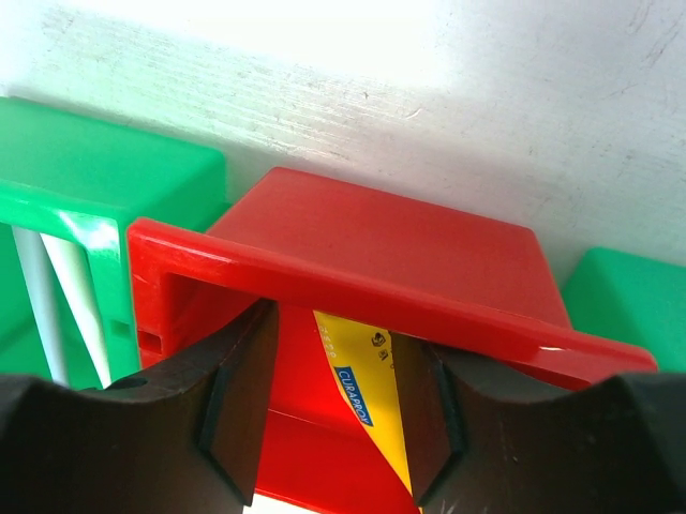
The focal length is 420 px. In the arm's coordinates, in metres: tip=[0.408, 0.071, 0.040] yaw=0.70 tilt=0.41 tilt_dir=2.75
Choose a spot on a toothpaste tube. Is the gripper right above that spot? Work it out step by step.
Toothpaste tube: at (363, 402)
Spot straight below the gripper: (349, 261)
Error right in the image ≈ 0.012 m
Error up in the image ≈ -0.046 m
Image right, in the arm's axes = (cos(yaw), sin(yaw)) = (cos(0.70), sin(0.70)) = (0.765, 0.644)
Image up, in the arm's axes = (-sin(yaw), cos(yaw)) = (-0.644, 0.765)
Move = error right × image right + error up × image up = 0.012 × (0.765, 0.644) + (-0.046) × (-0.644, 0.765) = (0.039, -0.027) m
Target = tip + move = (0.408, 0.071) + (0.039, -0.027) = (0.447, 0.044) m
Length of the move = √(0.039² + (-0.027)²) = 0.047 m
Lined up (within 0.02 m)? 0.047 ≥ 0.02, so no
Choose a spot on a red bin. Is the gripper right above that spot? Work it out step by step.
Red bin: at (375, 241)
Spot straight below the gripper: (349, 261)
Error right in the image ≈ 0.015 m
Error up in the image ≈ 0.032 m
Image right, in the arm's axes = (cos(yaw), sin(yaw)) = (cos(0.70), sin(0.70)) = (0.765, 0.644)
Image up, in the arm's axes = (-sin(yaw), cos(yaw)) = (-0.644, 0.765)
Move = error right × image right + error up × image up = 0.015 × (0.765, 0.644) + 0.032 × (-0.644, 0.765) = (-0.009, 0.034) m
Target = tip + move = (0.408, 0.071) + (-0.009, 0.034) = (0.399, 0.105) m
Length of the move = √((-0.009)² + 0.034²) = 0.035 m
Lined up (within 0.02 m)? 0.035 ≥ 0.02, so no
